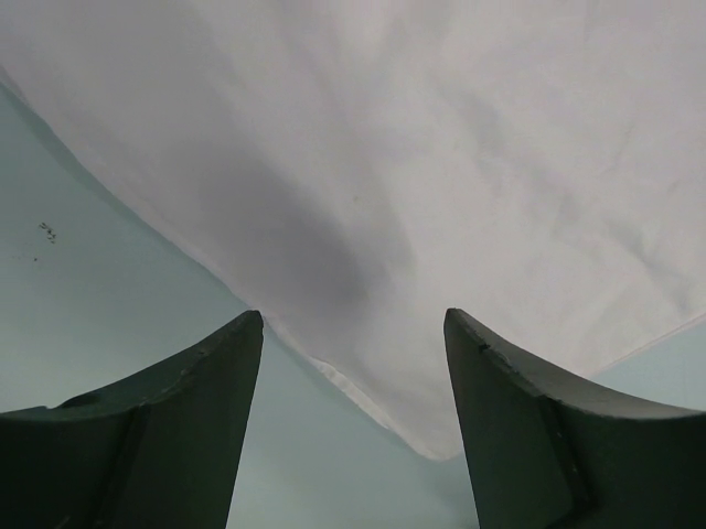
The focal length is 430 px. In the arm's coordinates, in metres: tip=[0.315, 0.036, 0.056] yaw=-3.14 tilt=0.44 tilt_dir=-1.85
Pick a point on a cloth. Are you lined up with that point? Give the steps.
Cloth: at (376, 165)
Spot straight below the gripper: (340, 267)
Offset right in the image ≈ 0.015 m
Offset up in the image ≈ 0.043 m
Image right, in the arm's axes = (cos(yaw), sin(yaw)) = (cos(-3.14), sin(-3.14)) = (-1.000, -0.002)
Image up, in the arm's axes = (-sin(yaw), cos(yaw)) = (0.002, -1.000)
Move = offset right · image right + offset up · image up = 0.015 · (-1.000, -0.002) + 0.043 · (0.002, -1.000) = (-0.015, -0.043) m
New position = tip + move = (0.315, 0.036) + (-0.015, -0.043) = (0.300, -0.007) m
Distance to move = √((-0.015)² + (-0.043)²) = 0.046 m
Lined up (within 0.02 m)? 0.046 ≥ 0.02, so no
